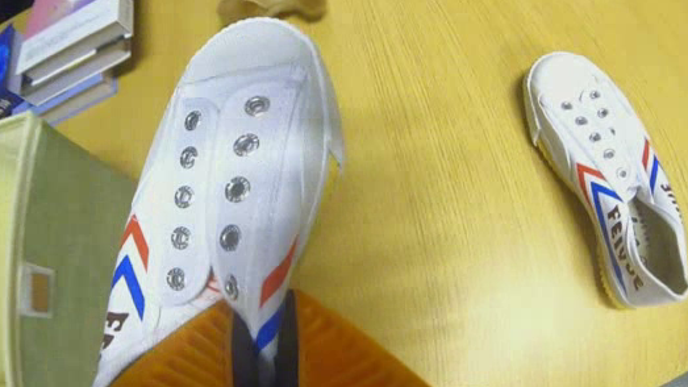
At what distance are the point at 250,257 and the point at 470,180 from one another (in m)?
0.252

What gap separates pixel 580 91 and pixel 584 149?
0.190 ft

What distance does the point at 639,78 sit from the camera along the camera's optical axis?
34.4 centimetres

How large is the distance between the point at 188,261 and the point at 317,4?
1.224 feet

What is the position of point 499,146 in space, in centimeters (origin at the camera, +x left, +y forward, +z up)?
(-13.4, 35.2, 4.1)

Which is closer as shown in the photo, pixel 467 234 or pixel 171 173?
pixel 171 173

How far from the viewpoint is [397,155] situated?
1.203ft

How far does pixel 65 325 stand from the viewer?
0.238 meters

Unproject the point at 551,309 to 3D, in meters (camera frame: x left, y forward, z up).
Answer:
(-0.163, 0.299, -0.108)

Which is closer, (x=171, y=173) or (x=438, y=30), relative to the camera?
(x=171, y=173)

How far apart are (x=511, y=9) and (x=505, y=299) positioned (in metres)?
0.324

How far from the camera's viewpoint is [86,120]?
451mm

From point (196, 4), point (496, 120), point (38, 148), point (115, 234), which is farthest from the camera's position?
point (196, 4)

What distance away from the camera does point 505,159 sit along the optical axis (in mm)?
347

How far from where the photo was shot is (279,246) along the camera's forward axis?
138 mm

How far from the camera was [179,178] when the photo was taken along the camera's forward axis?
0.501ft

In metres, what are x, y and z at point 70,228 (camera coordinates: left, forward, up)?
(0.193, 0.265, -0.036)

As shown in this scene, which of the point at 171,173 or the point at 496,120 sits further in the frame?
the point at 496,120

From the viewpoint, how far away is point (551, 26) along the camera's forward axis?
380 mm

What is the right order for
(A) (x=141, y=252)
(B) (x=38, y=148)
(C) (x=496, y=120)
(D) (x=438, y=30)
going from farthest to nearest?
(D) (x=438, y=30), (C) (x=496, y=120), (B) (x=38, y=148), (A) (x=141, y=252)

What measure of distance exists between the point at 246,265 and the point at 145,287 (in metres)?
0.040

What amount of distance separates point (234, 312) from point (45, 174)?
21.1 centimetres

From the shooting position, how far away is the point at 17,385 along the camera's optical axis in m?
0.180
